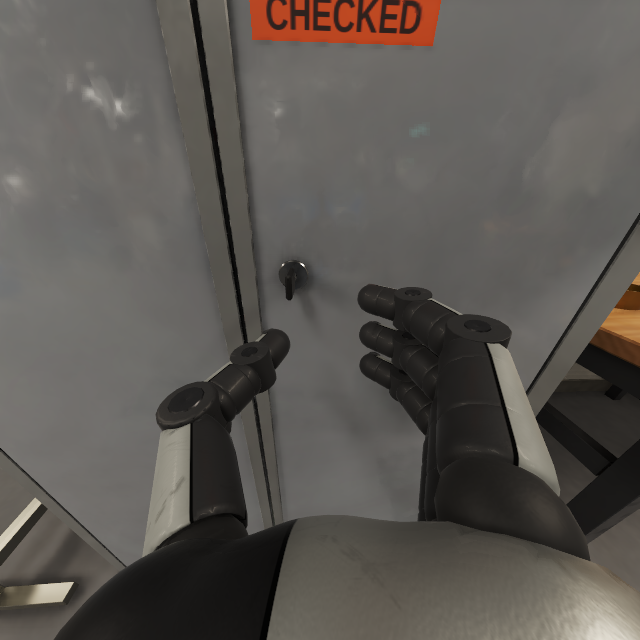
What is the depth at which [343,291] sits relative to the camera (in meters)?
0.252

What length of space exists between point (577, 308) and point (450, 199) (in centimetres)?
20.9

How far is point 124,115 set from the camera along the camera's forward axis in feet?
0.597

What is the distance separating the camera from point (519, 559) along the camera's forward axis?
26 mm

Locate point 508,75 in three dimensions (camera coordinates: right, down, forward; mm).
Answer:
(142, -184, 169)

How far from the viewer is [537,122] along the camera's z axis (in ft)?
0.597

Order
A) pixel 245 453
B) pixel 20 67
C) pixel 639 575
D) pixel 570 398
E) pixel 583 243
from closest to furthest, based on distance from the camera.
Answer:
pixel 20 67, pixel 583 243, pixel 245 453, pixel 639 575, pixel 570 398

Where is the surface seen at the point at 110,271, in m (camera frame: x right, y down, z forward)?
(-0.228, -0.053, 0.244)

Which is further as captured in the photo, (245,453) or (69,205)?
(245,453)

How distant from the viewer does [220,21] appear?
0.155m

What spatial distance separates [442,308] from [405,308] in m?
0.015

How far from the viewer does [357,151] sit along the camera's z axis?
192 millimetres

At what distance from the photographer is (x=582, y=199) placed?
20.8 centimetres

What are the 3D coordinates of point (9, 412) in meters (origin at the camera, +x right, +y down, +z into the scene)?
(-0.489, 0.146, 0.353)

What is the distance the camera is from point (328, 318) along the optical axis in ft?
0.882

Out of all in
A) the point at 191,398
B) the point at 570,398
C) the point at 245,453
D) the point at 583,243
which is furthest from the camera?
the point at 570,398

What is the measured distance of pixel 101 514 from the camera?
0.516 metres

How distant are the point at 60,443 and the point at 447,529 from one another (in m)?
0.619

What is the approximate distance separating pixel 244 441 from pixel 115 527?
504mm

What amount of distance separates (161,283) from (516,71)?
0.364 metres

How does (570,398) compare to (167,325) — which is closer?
(167,325)

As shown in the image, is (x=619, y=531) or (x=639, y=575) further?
(x=619, y=531)

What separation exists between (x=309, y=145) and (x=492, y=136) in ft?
0.499
